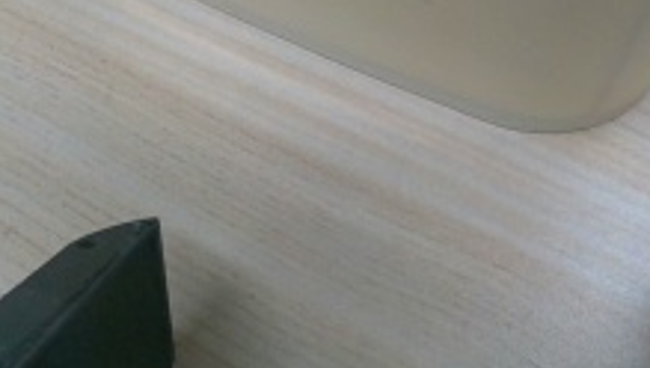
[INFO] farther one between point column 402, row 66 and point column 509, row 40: point column 402, row 66
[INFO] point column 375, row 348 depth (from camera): 100 millimeters
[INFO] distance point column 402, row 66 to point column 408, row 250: 35 millimeters
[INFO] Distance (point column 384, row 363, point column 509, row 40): 54 millimeters
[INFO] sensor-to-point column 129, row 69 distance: 132 millimeters
